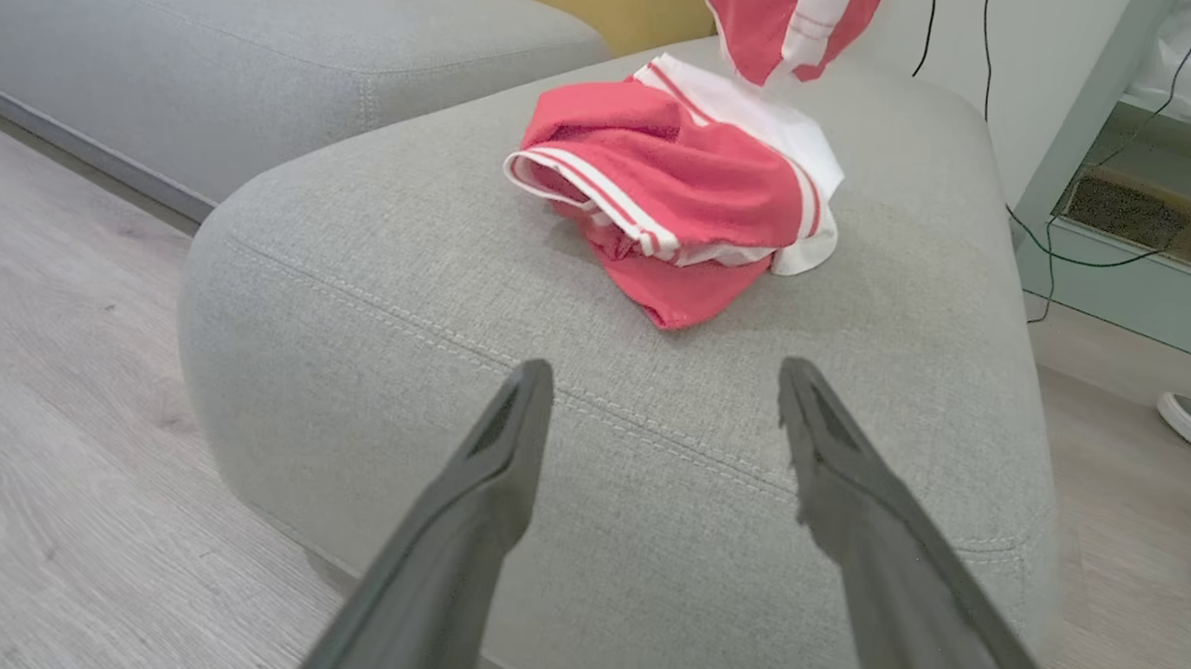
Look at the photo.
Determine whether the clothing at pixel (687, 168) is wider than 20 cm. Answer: Nope
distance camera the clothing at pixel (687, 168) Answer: Approximately 11.5 in
